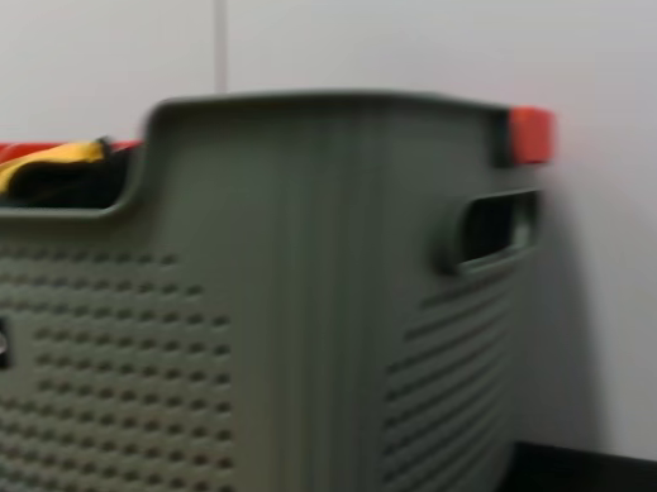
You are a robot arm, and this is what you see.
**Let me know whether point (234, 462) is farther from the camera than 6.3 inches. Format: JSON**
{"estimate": true}

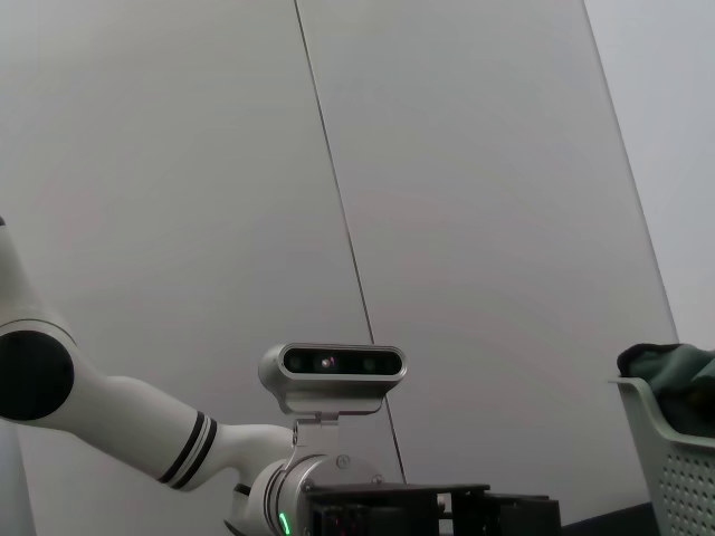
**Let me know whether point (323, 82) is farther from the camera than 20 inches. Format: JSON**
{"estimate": true}

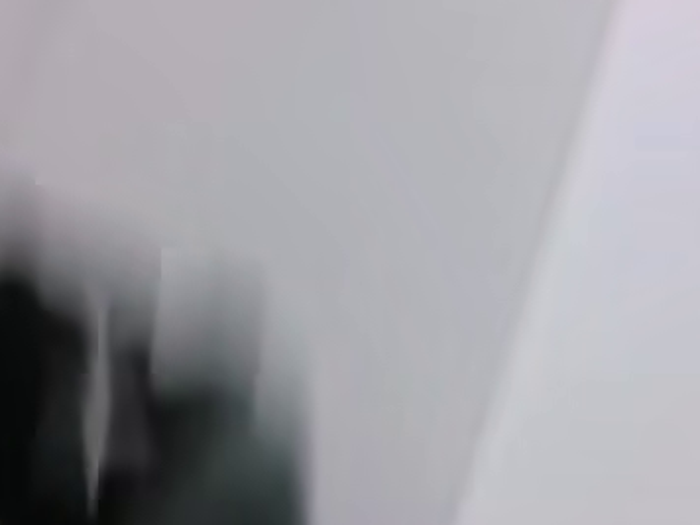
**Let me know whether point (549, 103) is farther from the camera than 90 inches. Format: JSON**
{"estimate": false}

